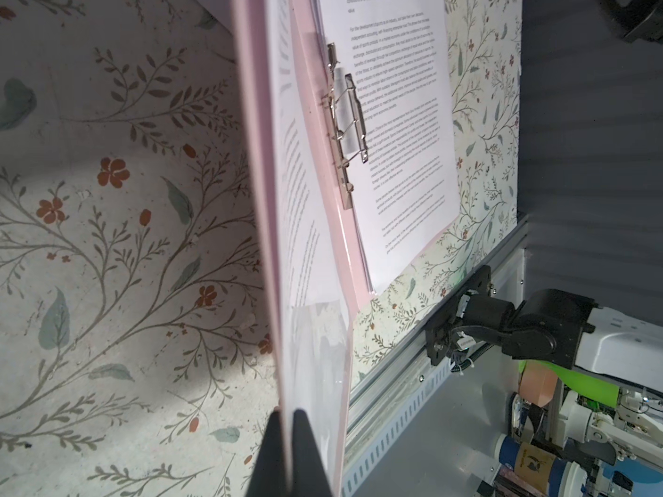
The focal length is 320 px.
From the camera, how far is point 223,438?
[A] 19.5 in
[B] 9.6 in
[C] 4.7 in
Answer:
[B] 9.6 in
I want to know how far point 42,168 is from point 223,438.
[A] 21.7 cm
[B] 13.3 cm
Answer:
[A] 21.7 cm
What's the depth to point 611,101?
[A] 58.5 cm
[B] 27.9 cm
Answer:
[A] 58.5 cm
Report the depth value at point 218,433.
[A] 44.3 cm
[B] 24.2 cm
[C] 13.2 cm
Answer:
[B] 24.2 cm
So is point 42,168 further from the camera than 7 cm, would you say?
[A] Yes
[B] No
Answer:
[A] Yes
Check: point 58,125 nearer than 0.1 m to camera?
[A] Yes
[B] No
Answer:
[B] No
